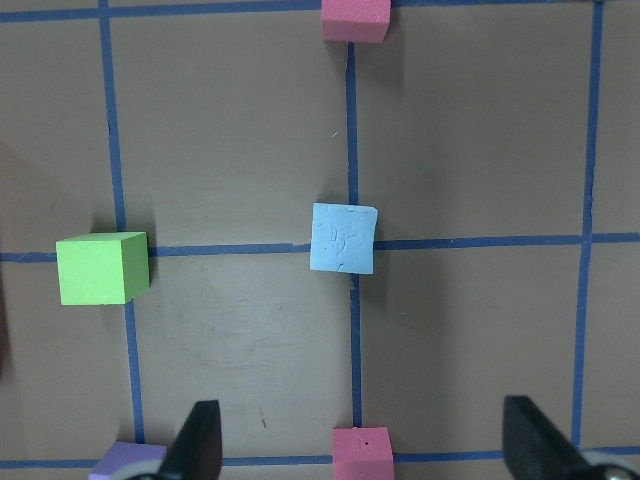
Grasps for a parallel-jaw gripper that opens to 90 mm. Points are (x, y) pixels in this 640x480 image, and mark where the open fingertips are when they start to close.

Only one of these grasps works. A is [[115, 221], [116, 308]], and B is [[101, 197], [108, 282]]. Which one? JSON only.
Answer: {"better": "A", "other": "finger_hits_object"}

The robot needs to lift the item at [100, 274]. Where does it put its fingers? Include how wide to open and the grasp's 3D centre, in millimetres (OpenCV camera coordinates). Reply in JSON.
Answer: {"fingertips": [[98, 223], [117, 305]], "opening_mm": 83, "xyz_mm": [-216, 26, 458]}

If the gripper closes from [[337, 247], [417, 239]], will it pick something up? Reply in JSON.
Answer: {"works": false, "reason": "finger_hits_object"}

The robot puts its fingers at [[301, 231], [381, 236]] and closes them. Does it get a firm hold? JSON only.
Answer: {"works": true}

